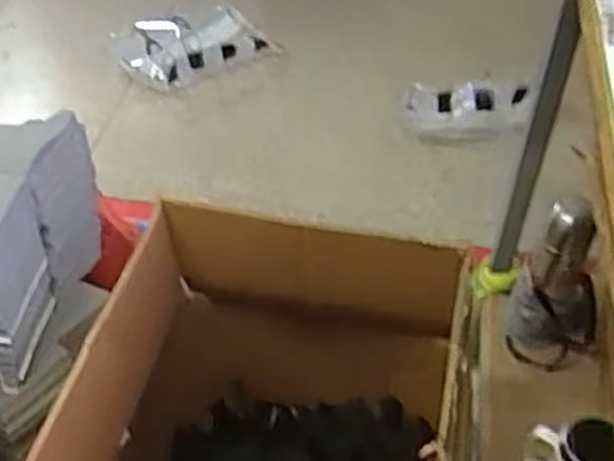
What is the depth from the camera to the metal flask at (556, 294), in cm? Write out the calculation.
Opposite edges: (555, 202), (554, 370)
Actual span across the line of sight: about 22.4 cm
Span in the image = sqrt((555 - 554)^2 + (370 - 202)^2) = 168 px
Focal length: about 750 px
Distance from the camera = focal length * actual span / span in the image = 750 * 22.4 / 168 = 100.0 cm
